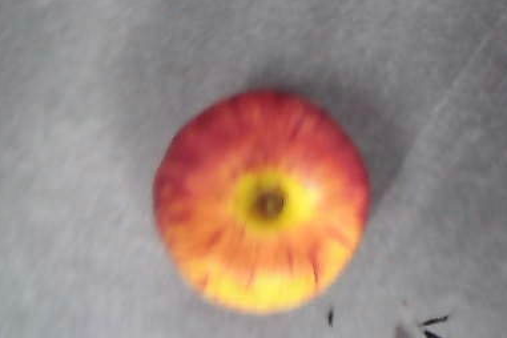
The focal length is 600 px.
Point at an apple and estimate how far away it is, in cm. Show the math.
Location: (260, 188)
Endpoints: (202, 111), (322, 291)
Apparent span = √((322 − 202)² + (291 − 111)²) = 216 px
True span ≈ 6.6 cm
Depth = focal length × true span / apparent span = 600 × 6.6 / 216 = 18.3 cm
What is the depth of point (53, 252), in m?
0.251
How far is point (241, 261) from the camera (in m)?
0.178
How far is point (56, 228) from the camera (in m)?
0.251
